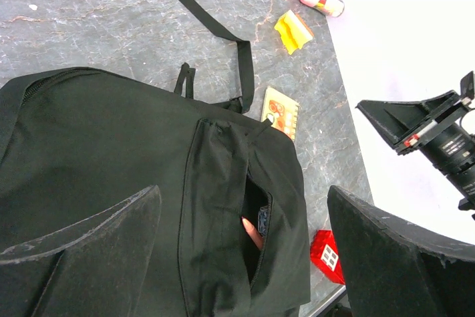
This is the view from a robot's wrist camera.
To be level with the shoulder strap at <206, 19>, the gripper must still advance 418 mm.
Looking through the camera, the zip at <269, 196> is about 312 mm away.
The axial distance from the jaws to the bag at <83, 136> is 109 mm.
In the photo, the zip at <269, 196> is found to the right of the gripper.
